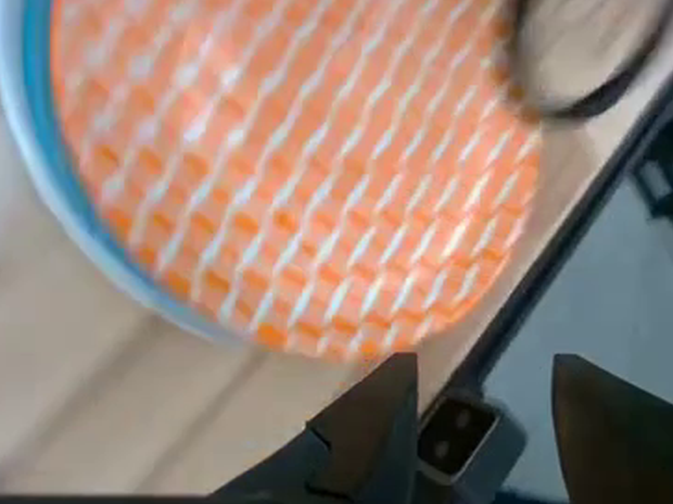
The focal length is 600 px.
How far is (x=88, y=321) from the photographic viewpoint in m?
0.25

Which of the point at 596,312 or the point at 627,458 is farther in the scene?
the point at 596,312

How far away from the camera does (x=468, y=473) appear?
266mm

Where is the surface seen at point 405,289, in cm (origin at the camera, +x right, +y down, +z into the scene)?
(3.2, 1.7, 27.3)

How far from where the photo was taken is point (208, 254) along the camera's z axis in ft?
0.78

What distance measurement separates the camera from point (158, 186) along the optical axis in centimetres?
23.0

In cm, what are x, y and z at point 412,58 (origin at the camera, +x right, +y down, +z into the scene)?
(3.7, -9.1, 28.3)

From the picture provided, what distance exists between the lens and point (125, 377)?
0.25m

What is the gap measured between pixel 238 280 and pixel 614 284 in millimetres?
1446

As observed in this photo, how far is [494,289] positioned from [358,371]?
9.6 centimetres

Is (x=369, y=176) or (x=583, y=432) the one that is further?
(x=369, y=176)

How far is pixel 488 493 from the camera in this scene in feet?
0.88

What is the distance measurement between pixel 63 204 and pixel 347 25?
0.14 metres

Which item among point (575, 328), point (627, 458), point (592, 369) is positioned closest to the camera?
point (627, 458)

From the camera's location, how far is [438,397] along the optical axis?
316 millimetres

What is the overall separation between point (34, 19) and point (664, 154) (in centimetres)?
57.5

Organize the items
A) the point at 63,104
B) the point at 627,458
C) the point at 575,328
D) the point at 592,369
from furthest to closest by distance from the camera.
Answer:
the point at 575,328 > the point at 63,104 > the point at 592,369 > the point at 627,458

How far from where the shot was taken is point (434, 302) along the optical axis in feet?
0.91

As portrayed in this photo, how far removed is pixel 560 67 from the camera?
35.8 centimetres

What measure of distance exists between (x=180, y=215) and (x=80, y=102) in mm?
49

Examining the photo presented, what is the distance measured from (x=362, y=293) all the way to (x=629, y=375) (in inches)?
58.61

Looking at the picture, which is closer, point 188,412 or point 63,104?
point 63,104

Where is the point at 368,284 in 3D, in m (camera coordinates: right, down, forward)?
(0.015, 0.015, 0.267)
